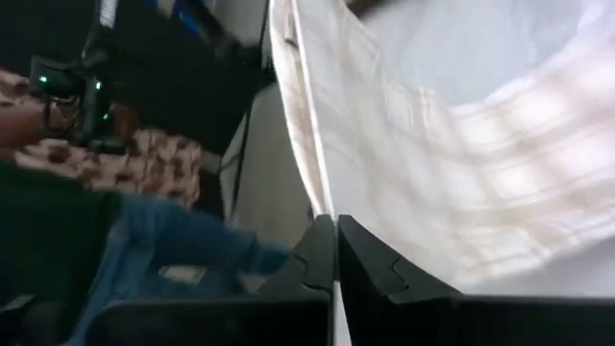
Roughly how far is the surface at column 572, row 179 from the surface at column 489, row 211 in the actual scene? 0.090 m
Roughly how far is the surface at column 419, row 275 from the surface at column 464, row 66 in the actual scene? 0.480 m
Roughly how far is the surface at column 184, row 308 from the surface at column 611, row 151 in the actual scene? 0.443 m
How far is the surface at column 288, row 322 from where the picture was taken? 0.035 m
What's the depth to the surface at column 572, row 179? 0.339 m
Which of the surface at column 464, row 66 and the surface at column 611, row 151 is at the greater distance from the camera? the surface at column 464, row 66
